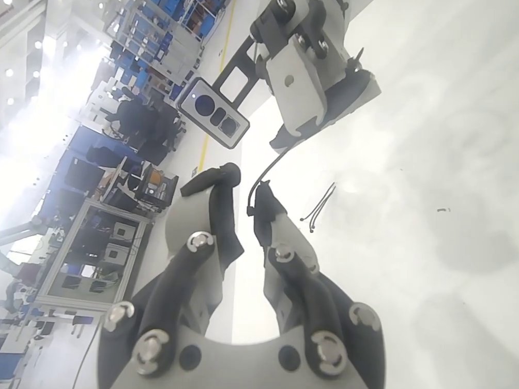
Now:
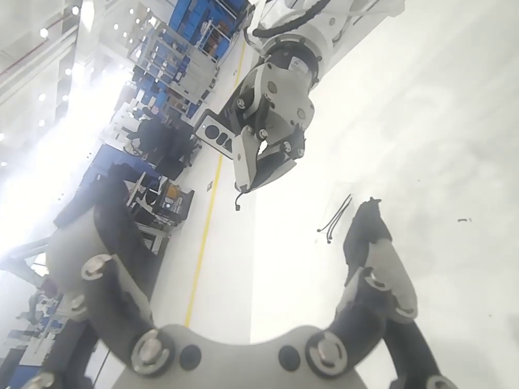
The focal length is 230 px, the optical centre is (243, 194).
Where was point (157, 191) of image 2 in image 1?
[140, 177]
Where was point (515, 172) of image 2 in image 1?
[499, 163]
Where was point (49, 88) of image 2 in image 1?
[17, 63]
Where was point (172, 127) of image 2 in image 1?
[154, 109]
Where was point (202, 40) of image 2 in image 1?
[186, 15]
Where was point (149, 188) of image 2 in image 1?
[131, 173]
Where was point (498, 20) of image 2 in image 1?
[490, 4]
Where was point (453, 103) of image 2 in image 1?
[441, 91]
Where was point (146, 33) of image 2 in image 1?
[124, 5]
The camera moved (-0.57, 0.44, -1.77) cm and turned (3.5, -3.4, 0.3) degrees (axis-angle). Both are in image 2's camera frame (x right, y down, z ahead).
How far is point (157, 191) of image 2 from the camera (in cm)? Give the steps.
Same point in image 1: (140, 177)
Lens distortion: small
With the camera's turn undone = (140, 177) rotated by (-3.5, 3.4, -0.3) degrees = (156, 192)
Disparity in x = 156 − 157 = -1 px, too small to triangulate
Depth by eye ≈ 337.6 cm
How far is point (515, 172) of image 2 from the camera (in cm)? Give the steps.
Same point in image 1: (499, 163)
Lens distortion: small
With the camera's turn undone = (499, 163) rotated by (-3.5, 3.4, -0.3) degrees = (530, 174)
Disparity in x = 530 − 515 = 15 px
Pixels from centre = 530 − 243 = 287 px
Depth = (focal length × move right − pixels from centre × move ahead) / disparity = (230 × (-0.57) − 287 × (-1.77)) / 15 = (-131.1 − (-507.99)) / 15 = 376.89 / 15 = 25.1 cm
